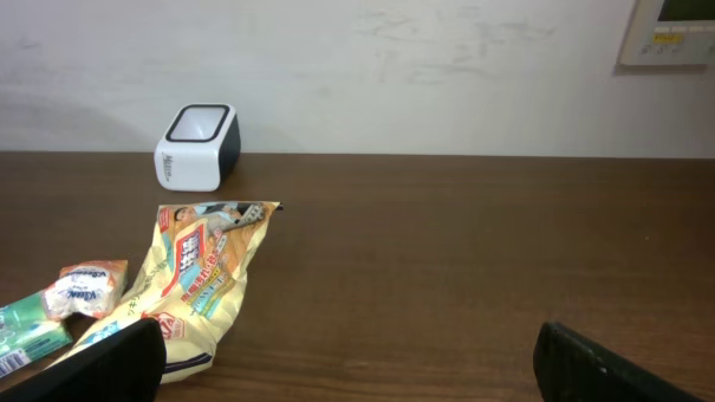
Depth reading at the point at x=350, y=34?
Answer:
54.5 centimeters.
Depth reading at the point at x=559, y=241?
Answer:
42.1 centimeters.
Depth reading at the point at x=494, y=357?
Answer:
29.1 centimeters.
